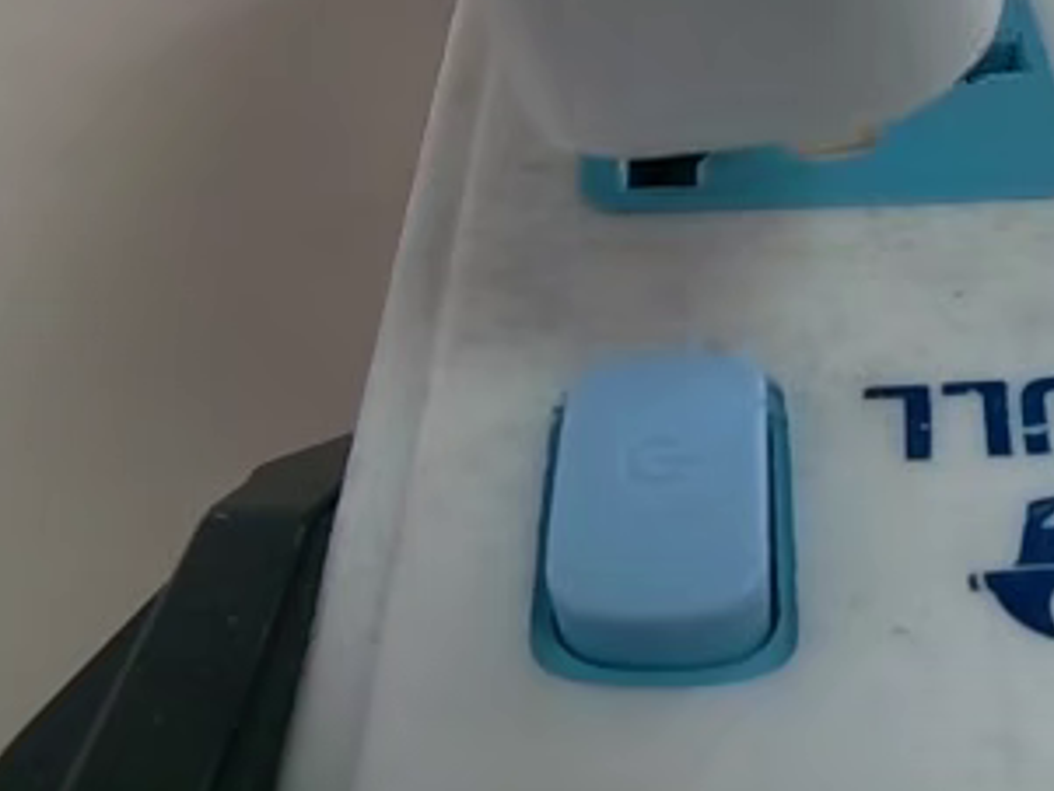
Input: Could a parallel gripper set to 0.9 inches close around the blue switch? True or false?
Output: true
